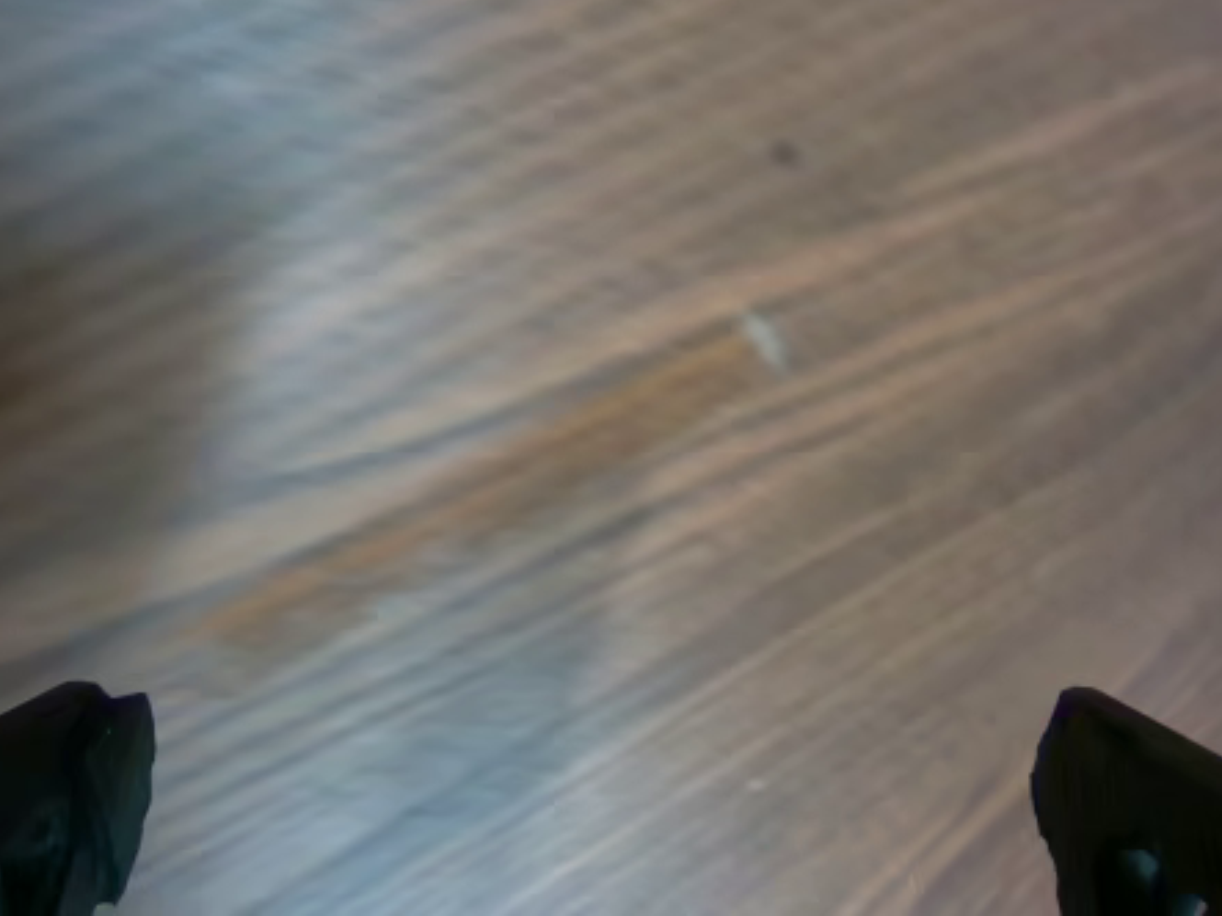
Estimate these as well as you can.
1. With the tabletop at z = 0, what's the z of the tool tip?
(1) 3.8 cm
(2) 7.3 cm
(2) 7.3 cm
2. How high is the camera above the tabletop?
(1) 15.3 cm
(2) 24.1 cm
(1) 15.3 cm
